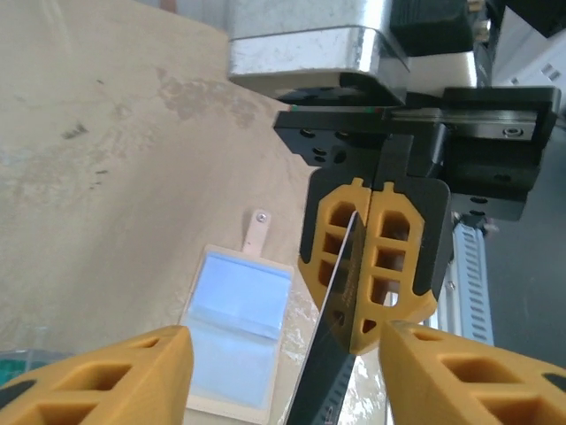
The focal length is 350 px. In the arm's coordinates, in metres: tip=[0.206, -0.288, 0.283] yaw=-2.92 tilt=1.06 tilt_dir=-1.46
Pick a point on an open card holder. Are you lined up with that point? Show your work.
Open card holder: at (239, 311)
Going straight down, the gripper lands at: (225, 409)
Offset right in the picture ≈ 0.006 m
Offset up in the picture ≈ 0.089 m
Picture right, in the arm's axes = (cos(yaw), sin(yaw)) = (cos(-2.92), sin(-2.92)) = (-0.976, -0.220)
Picture up, in the arm's axes = (-sin(yaw), cos(yaw)) = (0.220, -0.976)
Move = offset right * picture right + offset up * picture up = 0.006 * (-0.976, -0.220) + 0.089 * (0.220, -0.976) = (0.014, -0.088) m
New position = tip + move = (0.206, -0.288) + (0.014, -0.088) = (0.220, -0.376) m
Length of the move = sqrt(0.014^2 + (-0.088)^2) = 0.089 m
Lined up (within 0.02 m)? 0.089 >= 0.02, so no
